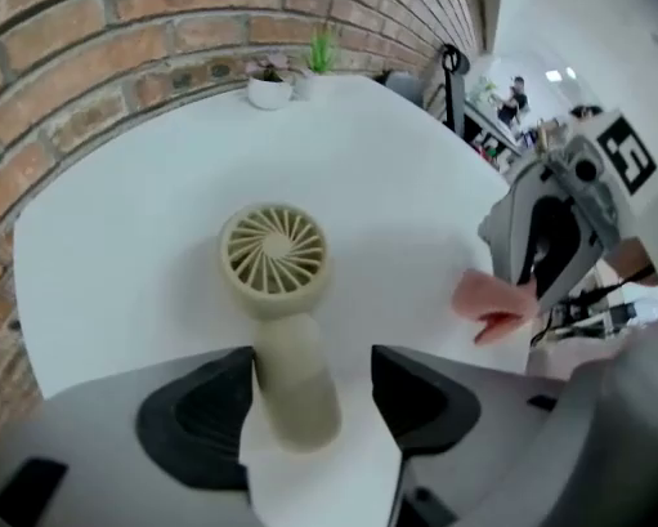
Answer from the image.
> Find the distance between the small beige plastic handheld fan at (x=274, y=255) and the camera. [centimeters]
approx. 10.8 cm
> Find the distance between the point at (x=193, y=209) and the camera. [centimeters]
approx. 13.6 cm
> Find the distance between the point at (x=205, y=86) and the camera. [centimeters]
approx. 18.6 cm
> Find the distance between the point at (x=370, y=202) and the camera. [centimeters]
approx. 19.5 cm
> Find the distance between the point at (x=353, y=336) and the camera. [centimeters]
approx. 13.8 cm
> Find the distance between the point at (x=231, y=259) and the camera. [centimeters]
approx. 9.5 cm
